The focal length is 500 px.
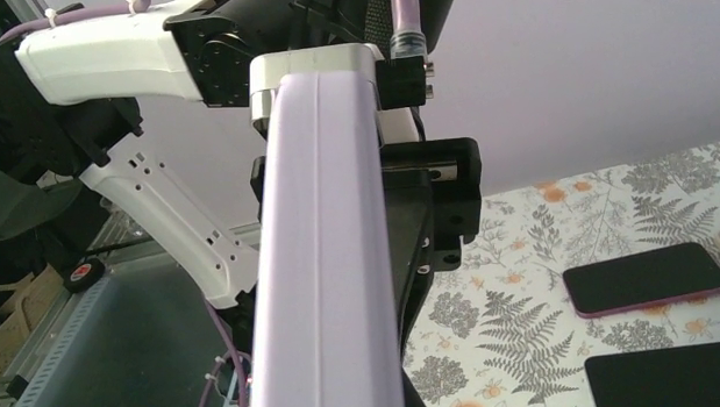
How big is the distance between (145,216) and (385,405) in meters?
0.45

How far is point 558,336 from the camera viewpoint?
536 mm

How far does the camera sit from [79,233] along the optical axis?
185.4 cm

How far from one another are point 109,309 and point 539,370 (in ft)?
2.30

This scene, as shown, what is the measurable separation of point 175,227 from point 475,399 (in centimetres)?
34.5

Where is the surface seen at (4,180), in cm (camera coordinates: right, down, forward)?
(-147.2, -9.4, 198.1)

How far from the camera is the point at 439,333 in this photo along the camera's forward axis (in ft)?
1.94

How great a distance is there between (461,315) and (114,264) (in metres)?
0.70

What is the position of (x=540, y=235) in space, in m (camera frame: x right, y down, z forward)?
(0.233, 0.042, 0.659)

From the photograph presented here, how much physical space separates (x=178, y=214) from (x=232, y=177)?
384mm

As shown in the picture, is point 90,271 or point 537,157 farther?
point 90,271

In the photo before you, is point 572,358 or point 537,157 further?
point 537,157

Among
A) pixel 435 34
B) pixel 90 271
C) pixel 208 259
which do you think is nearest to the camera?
pixel 435 34

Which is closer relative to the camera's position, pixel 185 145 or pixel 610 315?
pixel 610 315

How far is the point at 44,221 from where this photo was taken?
1765 mm

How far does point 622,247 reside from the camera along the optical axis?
60.2 cm

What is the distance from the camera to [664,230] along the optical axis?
1.972 ft

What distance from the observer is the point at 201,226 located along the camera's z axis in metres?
0.48

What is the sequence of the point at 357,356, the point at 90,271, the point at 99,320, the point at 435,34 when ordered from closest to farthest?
1. the point at 357,356
2. the point at 435,34
3. the point at 99,320
4. the point at 90,271

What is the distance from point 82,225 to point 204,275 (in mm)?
1629

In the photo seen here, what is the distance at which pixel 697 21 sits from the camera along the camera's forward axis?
2.137 ft

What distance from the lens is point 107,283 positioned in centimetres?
91.3

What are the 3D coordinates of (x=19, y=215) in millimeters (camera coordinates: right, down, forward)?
(-1326, 47, 1866)
